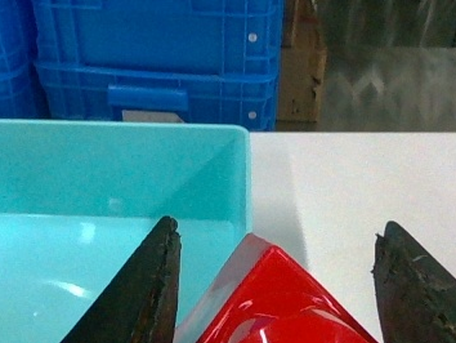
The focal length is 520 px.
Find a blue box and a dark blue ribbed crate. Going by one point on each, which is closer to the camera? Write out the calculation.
Blue box: pixel (192, 9), depth ≈ 60.9 cm
Dark blue ribbed crate: pixel (80, 93), depth ≈ 68.0 cm
Comparison: 60.9 < 68.0
Closer to the camera: blue box
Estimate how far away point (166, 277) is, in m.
0.08
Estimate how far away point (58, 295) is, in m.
0.41
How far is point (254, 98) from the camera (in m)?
0.66
